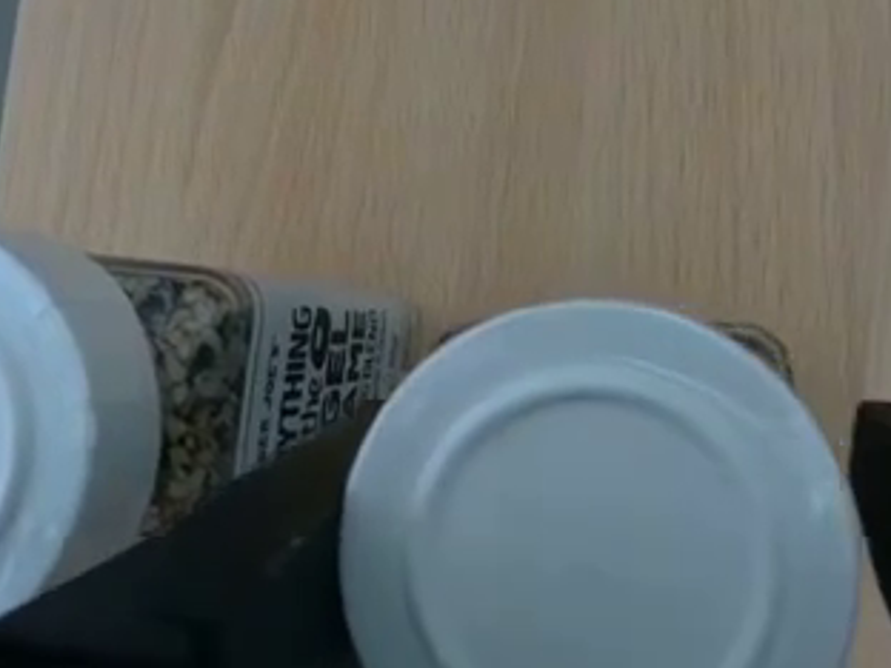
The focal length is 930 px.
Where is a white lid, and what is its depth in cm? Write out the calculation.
Pixel: (603, 540)
Opposite edges: (344, 543), (858, 543)
Size in the image = 858 - 344 = 514 px
True size ~ 4.3 cm
Distance from the camera = focal length * true size / size in the image = 930 * 4.3 / 514 = 7.8 cm
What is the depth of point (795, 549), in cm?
7.5
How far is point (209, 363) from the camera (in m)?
0.11
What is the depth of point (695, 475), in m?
0.08
